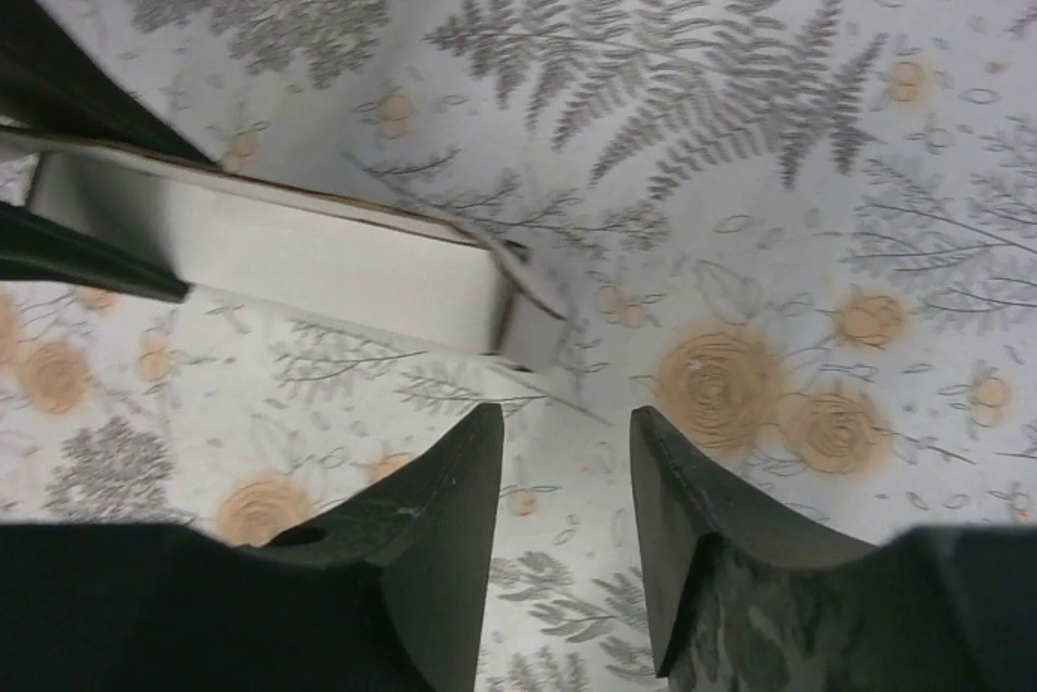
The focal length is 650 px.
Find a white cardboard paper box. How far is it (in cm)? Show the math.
Pixel: (371, 267)
Endpoints: (232, 296), (259, 180)
Size in pixels = √((259 - 232)² + (296 - 180)²) = 119 px
Actual size ≈ 2.9 cm
Depth = focal length · actual size / size in pixels = 650 · 2.9 / 119 = 15.8 cm
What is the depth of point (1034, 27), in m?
0.210
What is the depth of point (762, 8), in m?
0.221
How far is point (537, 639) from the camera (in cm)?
22.5
